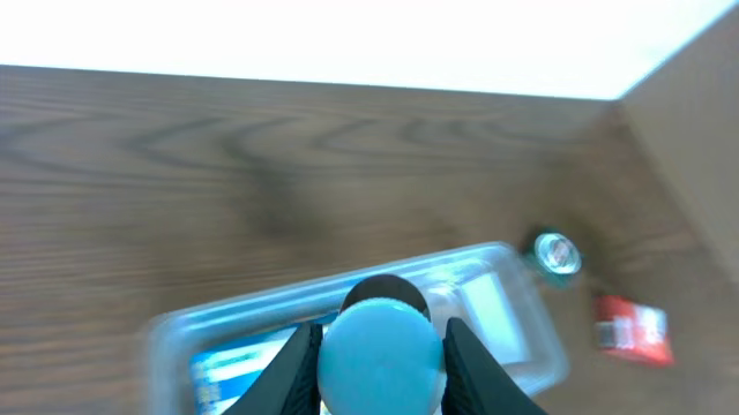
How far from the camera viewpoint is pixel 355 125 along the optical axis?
509 mm

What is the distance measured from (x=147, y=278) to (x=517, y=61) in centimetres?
58.4

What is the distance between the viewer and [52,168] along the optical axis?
13.79 inches

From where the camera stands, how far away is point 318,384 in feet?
0.27

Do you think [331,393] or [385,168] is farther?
[385,168]

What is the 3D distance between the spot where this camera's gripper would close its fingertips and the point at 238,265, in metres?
0.30

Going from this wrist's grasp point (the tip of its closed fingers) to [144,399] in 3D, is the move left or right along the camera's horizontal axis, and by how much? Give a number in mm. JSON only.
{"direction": "left", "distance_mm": 180}

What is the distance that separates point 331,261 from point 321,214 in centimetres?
5.6

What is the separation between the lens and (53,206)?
13.22 inches

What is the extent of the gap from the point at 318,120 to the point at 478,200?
0.24 metres

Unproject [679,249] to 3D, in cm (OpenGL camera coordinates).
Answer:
(52.7, -7.1, -63.6)

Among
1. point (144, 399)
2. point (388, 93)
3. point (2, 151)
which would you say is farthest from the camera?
point (388, 93)

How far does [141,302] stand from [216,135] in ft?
0.64

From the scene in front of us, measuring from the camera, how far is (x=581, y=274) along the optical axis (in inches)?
20.73

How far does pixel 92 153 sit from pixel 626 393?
2.175ft

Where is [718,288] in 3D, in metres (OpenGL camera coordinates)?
(0.582, -0.136, -0.624)

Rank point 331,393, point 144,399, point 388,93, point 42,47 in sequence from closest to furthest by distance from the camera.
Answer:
point 331,393, point 144,399, point 42,47, point 388,93

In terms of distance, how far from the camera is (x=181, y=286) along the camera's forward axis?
34.3 centimetres

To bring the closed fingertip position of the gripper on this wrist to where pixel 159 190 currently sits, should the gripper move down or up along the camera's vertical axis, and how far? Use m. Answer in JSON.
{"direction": "up", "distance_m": 0.051}

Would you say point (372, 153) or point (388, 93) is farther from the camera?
point (388, 93)

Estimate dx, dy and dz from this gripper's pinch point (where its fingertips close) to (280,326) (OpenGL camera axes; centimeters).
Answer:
(-8.1, -7.2, -23.9)

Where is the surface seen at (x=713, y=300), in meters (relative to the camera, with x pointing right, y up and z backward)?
(0.554, -0.150, -0.604)

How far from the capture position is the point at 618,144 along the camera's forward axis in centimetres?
72.3

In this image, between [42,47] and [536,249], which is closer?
[42,47]

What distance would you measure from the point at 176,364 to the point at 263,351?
8.0 cm

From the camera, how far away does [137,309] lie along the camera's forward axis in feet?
1.06

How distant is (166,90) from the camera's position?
431mm
